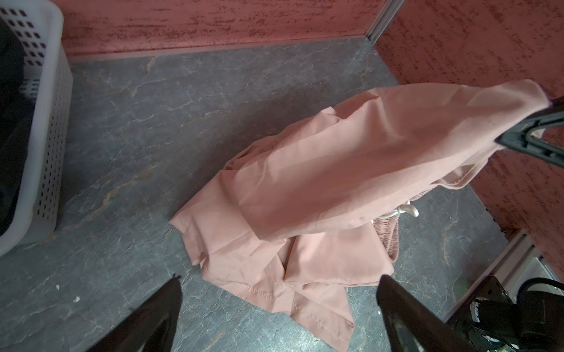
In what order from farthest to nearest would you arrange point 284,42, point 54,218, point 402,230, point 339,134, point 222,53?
point 284,42, point 222,53, point 402,230, point 54,218, point 339,134

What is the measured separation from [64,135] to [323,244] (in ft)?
1.455

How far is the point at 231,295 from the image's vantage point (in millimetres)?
310

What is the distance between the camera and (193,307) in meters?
0.292

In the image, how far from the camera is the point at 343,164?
21.3 cm

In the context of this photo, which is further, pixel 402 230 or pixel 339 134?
pixel 402 230

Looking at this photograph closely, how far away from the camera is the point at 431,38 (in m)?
0.598

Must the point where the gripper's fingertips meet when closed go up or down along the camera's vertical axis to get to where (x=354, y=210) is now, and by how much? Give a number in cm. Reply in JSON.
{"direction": "up", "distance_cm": 2.1}

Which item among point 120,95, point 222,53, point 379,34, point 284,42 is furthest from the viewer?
point 379,34

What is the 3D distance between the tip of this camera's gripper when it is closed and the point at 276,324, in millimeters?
277

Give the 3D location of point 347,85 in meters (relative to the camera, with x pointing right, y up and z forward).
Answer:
(0.195, 0.240, 0.570)

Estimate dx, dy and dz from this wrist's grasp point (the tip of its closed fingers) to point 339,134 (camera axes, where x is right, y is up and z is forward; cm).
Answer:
(6.7, 9.3, 12.8)

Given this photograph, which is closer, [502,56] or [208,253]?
[208,253]

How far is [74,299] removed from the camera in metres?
0.260

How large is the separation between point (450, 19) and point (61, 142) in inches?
36.23

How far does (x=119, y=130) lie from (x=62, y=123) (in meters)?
0.070

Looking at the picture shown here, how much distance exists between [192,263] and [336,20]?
2.378 feet

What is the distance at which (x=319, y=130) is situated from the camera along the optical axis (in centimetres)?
22.6

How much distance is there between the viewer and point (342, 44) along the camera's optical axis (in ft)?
2.091

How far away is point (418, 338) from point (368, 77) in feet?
2.226

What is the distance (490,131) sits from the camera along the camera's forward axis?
0.455 feet

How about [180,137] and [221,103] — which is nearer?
[180,137]

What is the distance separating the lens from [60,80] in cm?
30.0

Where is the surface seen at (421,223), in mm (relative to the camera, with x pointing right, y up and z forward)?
(331, -106, 463)

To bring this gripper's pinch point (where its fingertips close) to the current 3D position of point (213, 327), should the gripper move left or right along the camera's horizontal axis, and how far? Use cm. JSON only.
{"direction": "left", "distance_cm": 9.6}

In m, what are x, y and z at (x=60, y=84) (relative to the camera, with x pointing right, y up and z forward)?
(-0.332, 0.128, 0.300)

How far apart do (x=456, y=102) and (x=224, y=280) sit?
33.3cm
